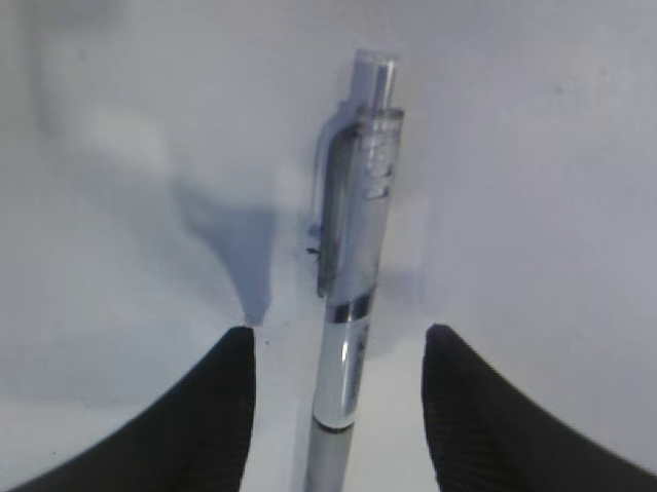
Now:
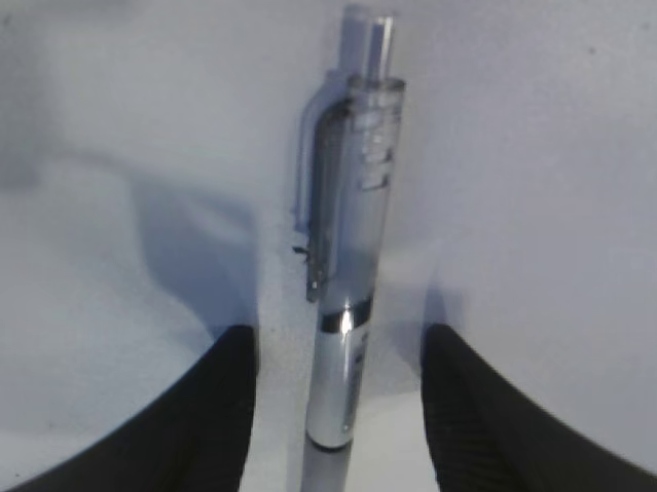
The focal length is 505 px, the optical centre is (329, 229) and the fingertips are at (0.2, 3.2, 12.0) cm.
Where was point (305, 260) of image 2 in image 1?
[317, 260]
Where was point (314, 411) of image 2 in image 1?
[319, 394]
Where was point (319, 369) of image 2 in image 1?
[325, 357]
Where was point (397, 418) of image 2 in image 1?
[398, 414]
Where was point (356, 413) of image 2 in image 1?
[358, 396]
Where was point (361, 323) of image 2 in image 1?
[362, 314]
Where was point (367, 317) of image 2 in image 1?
[368, 310]
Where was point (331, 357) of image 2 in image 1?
[337, 346]
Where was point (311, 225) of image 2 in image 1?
[323, 229]
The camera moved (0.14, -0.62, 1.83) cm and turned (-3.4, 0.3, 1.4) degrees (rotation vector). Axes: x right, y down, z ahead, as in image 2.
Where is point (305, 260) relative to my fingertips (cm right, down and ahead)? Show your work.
In image 1: (317, 260)
Lens distortion: small
Corrected for the turn = (317, 260) rotated by (3.4, -0.3, -1.4) degrees = (315, 230)
Disparity in y = 230 − 260 = -30 px
Pixels from centre = 230 − 229 = 1 px
Depth = (focal length × move down − pixels from centre × move ahead) / disparity = (505 × (-0.62) − 1 × 1.83) / (-30) = (-313.1 − 1.83) / (-30) = -314.93 / (-30) = 10.5 cm
Right of the camera = (x − centre x) × depth / focal length = (305 − 329) × 10.5 / 505 = -0.5 cm
Down from the camera = (y − centre y) × depth / focal length = (260 − 229) × 10.5 / 505 = 0.6 cm
From the fingertips = (right, down, depth) − fingertips = (-0.5, 0.6, 10.5) − (0.2, 3.2, 12.0) = (-0.7, -2.6, -1.5) cm
Would closing now pinch that exact spot? no
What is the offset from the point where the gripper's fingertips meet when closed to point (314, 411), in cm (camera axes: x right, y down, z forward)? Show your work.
In image 1: (319, 394)
Lens distortion: small
Corrected for the turn = (319, 394) rotated by (3.4, -0.3, -1.4) degrees = (320, 362)
Disparity in y = 362 − 411 = -49 px
Pixels from centre = 362 − 229 = 133 px
Depth = (focal length × move down − pixels from centre × move ahead) / disparity = (505 × (-0.62) − 133 × 1.83) / (-49) = (-313.1 − 243.39) / (-49) = -556.49 / (-49) = 11.4 cm
Right of the camera = (x − centre x) × depth / focal length = (314 − 329) × 11.4 / 505 = -0.3 cm
Down from the camera = (y − centre y) × depth / focal length = (411 − 229) × 11.4 / 505 = 4.1 cm
From the fingertips = (right, down, depth) − fingertips = (-0.3, 4.1, 11.4) − (0.2, 3.2, 12.0) = (-0.5, 0.9, -0.6) cm
Would closing now pinch that exact spot? yes
